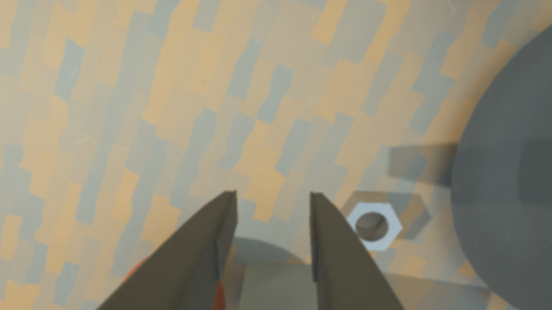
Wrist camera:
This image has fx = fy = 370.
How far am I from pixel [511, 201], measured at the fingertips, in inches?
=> 6.2 inches
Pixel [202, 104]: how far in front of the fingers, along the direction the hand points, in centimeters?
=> 6.8 centimeters
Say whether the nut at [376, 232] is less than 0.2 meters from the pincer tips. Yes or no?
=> yes
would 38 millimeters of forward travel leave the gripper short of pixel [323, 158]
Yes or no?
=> yes
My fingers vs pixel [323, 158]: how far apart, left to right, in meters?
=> 0.027 meters right
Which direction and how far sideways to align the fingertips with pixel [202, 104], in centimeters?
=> 4.8 centimeters left
